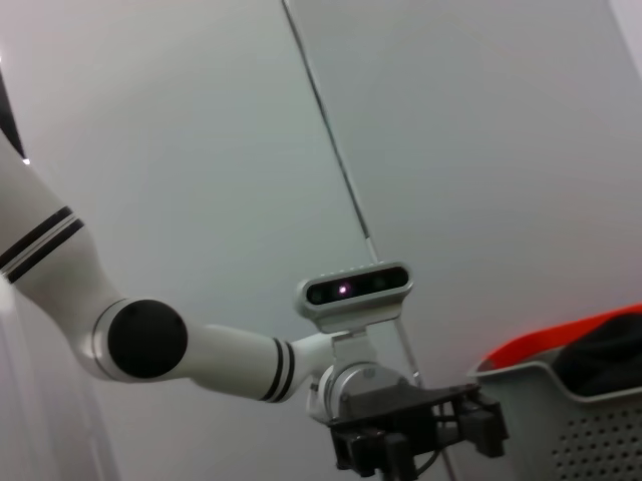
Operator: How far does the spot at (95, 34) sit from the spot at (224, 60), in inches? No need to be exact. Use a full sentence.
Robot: The direct distance between the spot at (224, 60) and the spot at (95, 34) works out to 7 in.
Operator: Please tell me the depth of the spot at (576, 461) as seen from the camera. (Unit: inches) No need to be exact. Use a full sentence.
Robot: Along the camera's viewing axis, the spot at (576, 461) is 20 in out.
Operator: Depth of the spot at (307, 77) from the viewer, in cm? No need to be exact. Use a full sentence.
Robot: In camera coordinates, the spot at (307, 77) has a depth of 78 cm.
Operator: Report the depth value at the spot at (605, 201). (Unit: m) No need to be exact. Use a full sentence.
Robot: The camera sees the spot at (605, 201) at a depth of 0.77 m.
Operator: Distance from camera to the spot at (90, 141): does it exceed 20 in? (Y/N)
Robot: Y.
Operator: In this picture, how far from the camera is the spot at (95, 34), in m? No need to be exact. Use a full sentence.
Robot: The camera is separated from the spot at (95, 34) by 0.78 m.
